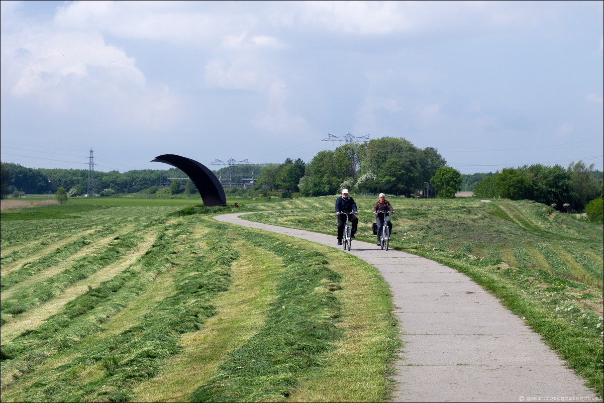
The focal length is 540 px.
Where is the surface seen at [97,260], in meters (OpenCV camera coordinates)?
(-9.37, 2.68, 24.59)

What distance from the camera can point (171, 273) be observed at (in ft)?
66.4

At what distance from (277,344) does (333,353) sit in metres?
1.05

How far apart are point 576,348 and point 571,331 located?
95cm

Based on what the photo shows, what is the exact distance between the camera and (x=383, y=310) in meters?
9.45

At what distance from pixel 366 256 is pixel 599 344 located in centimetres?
978

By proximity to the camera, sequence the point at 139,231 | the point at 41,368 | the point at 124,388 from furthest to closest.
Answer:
the point at 139,231
the point at 41,368
the point at 124,388

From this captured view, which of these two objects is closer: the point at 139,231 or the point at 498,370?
the point at 498,370

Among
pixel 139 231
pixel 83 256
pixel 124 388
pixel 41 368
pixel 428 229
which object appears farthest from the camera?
pixel 428 229

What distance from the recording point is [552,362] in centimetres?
665

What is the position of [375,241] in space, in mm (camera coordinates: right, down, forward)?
(3003, 1661, 22078)

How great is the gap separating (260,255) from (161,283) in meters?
3.57

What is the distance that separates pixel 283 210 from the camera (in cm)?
4791

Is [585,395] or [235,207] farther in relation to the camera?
[235,207]

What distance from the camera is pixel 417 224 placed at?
148 ft

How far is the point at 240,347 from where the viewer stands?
9.00 meters

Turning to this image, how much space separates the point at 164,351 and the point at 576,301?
7611 millimetres

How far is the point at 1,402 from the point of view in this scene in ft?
33.7

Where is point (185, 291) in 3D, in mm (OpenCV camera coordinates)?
(-3379, 2594, 15547)

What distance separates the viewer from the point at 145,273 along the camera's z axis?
20500 millimetres

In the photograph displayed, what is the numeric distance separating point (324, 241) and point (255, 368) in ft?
47.1

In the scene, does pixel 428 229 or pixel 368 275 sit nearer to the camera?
pixel 368 275

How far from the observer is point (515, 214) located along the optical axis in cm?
6881
